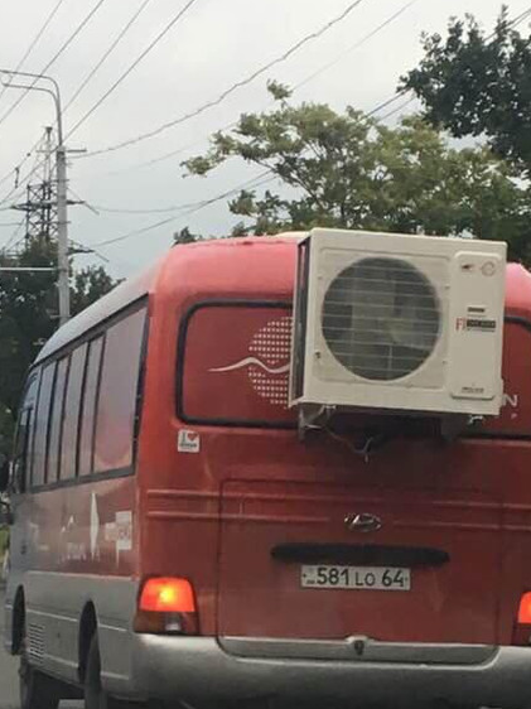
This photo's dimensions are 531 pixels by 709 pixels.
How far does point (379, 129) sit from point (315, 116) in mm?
1763

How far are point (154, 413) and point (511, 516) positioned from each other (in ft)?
6.27

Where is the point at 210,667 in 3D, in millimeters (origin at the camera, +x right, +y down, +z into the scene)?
(-272, 1537, 9896)

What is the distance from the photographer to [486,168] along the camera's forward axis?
144ft

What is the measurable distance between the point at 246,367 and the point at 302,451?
512 millimetres

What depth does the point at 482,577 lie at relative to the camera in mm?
10313

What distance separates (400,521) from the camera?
10244 millimetres

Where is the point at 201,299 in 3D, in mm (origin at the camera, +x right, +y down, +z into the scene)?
(-327, -278, 10303)

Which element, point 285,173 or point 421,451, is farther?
point 285,173

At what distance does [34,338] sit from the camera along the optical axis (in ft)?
171

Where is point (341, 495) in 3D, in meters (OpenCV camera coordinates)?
(0.38, 0.71, 10.21)

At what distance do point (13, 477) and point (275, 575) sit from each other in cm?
581

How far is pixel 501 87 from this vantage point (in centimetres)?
2472

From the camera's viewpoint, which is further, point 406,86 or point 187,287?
point 406,86

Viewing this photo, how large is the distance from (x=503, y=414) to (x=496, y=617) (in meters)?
1.05

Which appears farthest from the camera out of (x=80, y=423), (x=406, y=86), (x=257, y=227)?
(x=257, y=227)

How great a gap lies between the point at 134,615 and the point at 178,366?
1271 millimetres

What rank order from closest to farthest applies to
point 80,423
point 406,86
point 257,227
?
point 80,423 → point 406,86 → point 257,227

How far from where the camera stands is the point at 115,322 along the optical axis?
37.9ft

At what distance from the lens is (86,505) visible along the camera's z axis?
11.9 meters

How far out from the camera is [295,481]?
10.2 metres

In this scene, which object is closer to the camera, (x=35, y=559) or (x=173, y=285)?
(x=173, y=285)

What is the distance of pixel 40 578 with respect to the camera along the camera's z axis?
13.6 meters
